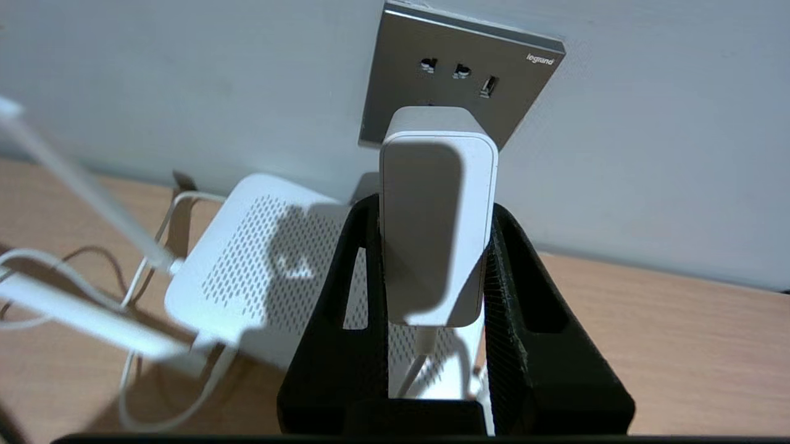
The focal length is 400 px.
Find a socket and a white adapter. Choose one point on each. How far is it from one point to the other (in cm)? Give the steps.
Socket: pixel (451, 60), depth ≈ 20.2 cm
White adapter: pixel (440, 155), depth ≈ 9.5 cm
Difference across the image ≈ 6.9 cm
Depth difference = 20.2 - 9.5 = 10.7 cm
Distance = √(difference across the image² + depth difference²) = √(6.9² + 10.7²) = 12.7 cm
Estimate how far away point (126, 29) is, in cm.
19.1
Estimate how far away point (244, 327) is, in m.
0.250
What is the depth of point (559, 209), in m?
0.325
